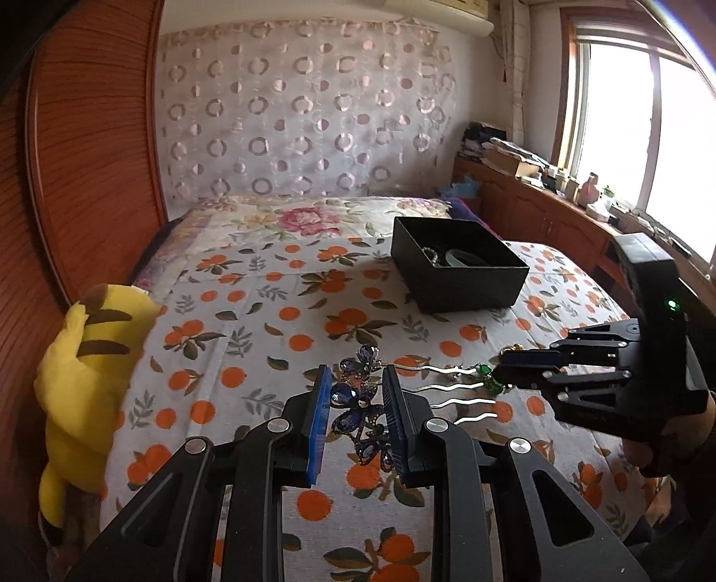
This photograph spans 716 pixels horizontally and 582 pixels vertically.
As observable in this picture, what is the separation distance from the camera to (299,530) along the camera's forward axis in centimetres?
11.8

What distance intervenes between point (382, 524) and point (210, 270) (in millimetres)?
334

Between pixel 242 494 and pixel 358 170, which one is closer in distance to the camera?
pixel 242 494

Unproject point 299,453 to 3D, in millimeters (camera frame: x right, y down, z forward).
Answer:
(-17, 43, 70)

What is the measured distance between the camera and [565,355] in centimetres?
16.9

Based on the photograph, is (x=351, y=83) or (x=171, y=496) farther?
(x=351, y=83)

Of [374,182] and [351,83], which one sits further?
[374,182]

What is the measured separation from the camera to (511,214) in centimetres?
155.9

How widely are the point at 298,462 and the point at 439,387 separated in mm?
166

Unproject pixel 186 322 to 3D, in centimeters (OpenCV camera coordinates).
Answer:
(-17.6, 1.8, 24.4)

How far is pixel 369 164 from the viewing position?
1962mm

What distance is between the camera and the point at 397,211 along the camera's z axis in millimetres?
1272

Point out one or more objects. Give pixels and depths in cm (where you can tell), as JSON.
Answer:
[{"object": "purple flower hair comb", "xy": [358, 395], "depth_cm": 12.3}, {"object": "yellow plush toy", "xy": [85, 372]}, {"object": "wooden panel", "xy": [89, 156]}, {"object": "cabinet", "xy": [559, 214], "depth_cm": 118.2}]

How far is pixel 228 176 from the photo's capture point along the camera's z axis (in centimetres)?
175.4

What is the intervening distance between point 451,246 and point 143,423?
0.41 metres

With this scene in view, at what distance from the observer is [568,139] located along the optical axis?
1294 millimetres

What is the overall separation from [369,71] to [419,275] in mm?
2051

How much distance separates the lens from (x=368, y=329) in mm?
256
